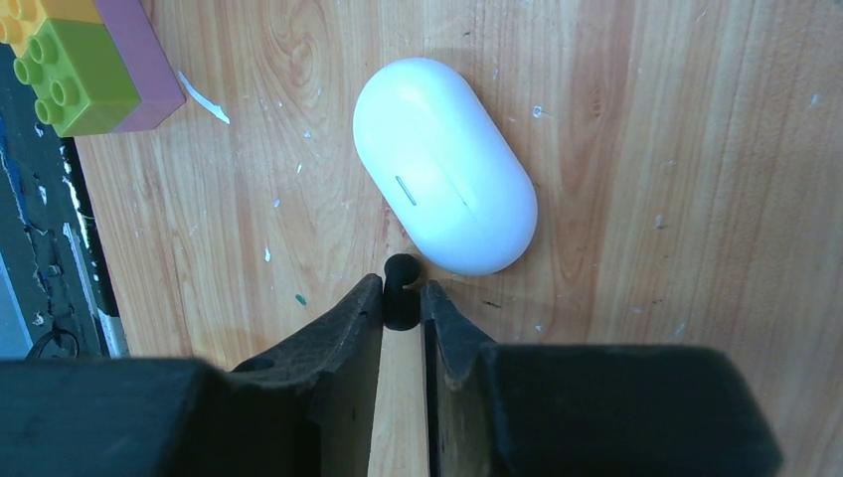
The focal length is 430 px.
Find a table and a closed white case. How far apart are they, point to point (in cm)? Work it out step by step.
Table: pixel (647, 149), depth ≈ 11.2 cm
Closed white case: pixel (445, 164), depth ≈ 11.4 cm
Gap across the image ≈ 5.3 cm
Depth gap = 11.4 − 11.2 = 0.2 cm
Straight-line distance = √(gap across the image² + depth gap²) = √(5.3² + 0.2²) = 5.3 cm
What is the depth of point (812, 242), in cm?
10.2
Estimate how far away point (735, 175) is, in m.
0.105
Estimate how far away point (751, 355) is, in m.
0.115
